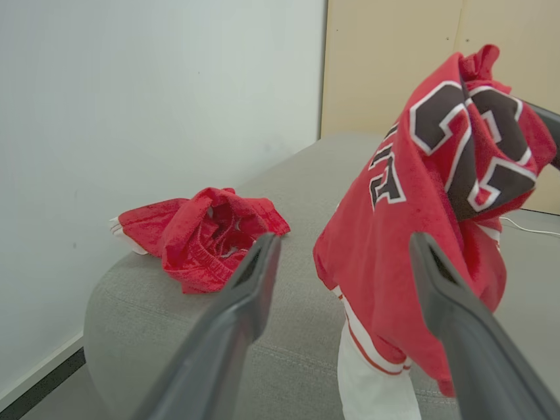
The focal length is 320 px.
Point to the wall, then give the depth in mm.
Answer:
[113,85], 671 mm

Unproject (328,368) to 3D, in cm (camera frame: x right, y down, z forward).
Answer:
(5.0, 16.6, 32.5)

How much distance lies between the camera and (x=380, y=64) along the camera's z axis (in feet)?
4.273

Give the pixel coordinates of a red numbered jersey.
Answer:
[413,225]

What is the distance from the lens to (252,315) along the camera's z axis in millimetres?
83

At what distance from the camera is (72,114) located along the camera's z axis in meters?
0.618

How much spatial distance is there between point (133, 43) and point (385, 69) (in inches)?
39.04

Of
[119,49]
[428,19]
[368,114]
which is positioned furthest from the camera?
[368,114]

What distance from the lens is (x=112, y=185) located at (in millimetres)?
713

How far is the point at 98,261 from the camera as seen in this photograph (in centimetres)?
71.9

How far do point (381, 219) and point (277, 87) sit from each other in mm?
1159

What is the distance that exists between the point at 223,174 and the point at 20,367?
2.095ft

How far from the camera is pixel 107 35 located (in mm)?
637

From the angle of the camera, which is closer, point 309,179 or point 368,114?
point 309,179

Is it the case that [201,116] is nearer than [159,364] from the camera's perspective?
No

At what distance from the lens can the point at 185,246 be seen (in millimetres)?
387

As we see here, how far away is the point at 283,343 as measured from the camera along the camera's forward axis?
13.83 inches

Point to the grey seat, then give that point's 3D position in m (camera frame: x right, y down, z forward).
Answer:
(310,164), at (0.072, -0.105, 0.747)

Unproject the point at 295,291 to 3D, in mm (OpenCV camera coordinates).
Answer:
(19, 101, 396)

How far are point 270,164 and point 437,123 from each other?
45.91 inches
